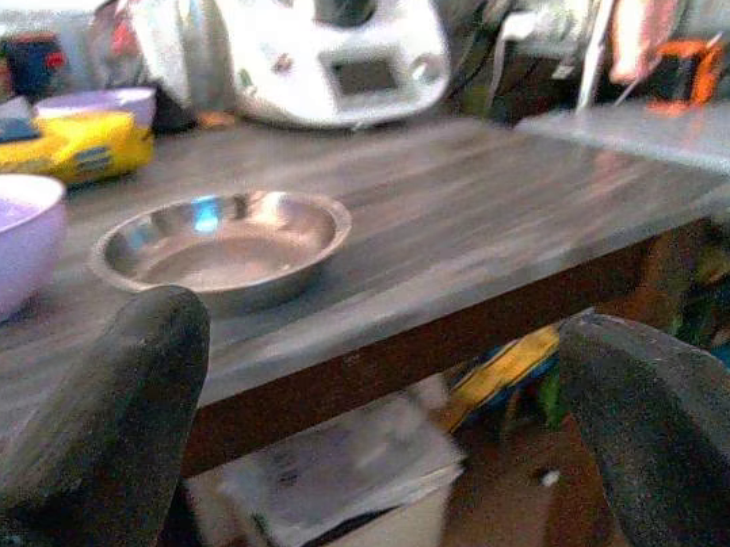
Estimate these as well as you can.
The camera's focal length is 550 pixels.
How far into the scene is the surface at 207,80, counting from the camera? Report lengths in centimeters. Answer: 83.3cm
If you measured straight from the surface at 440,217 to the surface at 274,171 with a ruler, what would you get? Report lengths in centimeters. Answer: 21.5cm
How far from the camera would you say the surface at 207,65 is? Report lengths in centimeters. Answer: 82.6cm
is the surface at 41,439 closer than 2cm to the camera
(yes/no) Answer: No
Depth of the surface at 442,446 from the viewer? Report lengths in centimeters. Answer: 83.3cm
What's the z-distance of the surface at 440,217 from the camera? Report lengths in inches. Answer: 17.2in
